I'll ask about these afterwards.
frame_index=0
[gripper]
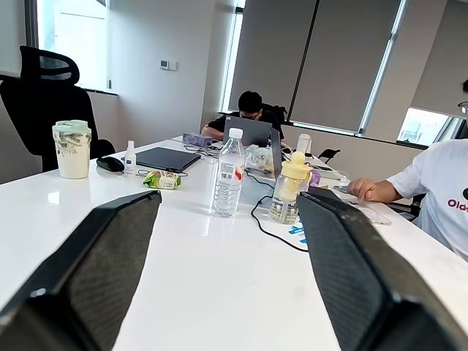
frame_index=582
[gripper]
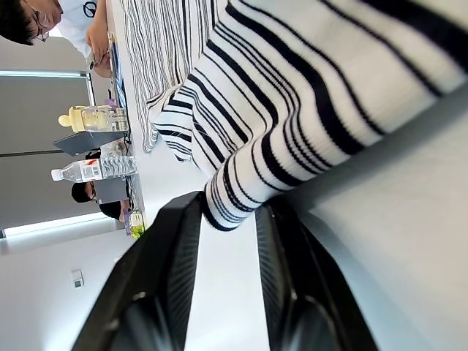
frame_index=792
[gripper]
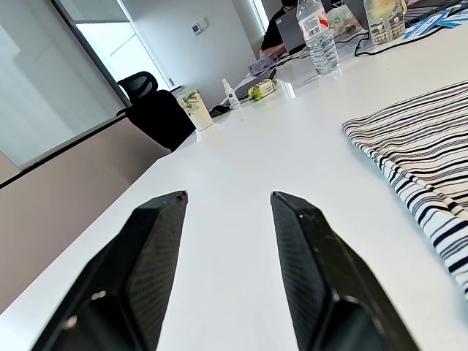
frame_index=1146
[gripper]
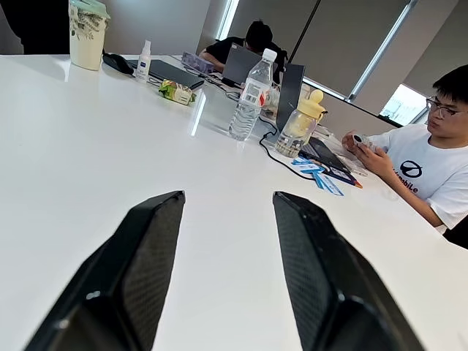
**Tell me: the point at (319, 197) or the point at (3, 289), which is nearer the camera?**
The point at (3, 289), by the look of it.

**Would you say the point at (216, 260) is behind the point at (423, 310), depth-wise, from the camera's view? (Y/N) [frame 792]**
Y

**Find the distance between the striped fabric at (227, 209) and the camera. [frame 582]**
Its depth is about 8.3 cm.

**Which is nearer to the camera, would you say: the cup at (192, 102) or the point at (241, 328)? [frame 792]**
The point at (241, 328) sits closer.

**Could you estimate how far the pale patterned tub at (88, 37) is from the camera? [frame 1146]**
Around 56.3 cm.

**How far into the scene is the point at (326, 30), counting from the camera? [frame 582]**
Its depth is about 6.6 cm.

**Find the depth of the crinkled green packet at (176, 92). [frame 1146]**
It's 68.7 cm away.

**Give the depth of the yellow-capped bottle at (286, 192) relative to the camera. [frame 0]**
The yellow-capped bottle at (286, 192) sits about 60.4 cm away.

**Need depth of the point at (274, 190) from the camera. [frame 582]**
7.4 cm or so.

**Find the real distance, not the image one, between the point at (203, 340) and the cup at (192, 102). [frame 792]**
Straight line: 78.2 cm.

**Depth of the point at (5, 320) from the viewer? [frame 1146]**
Approximately 15.1 cm.

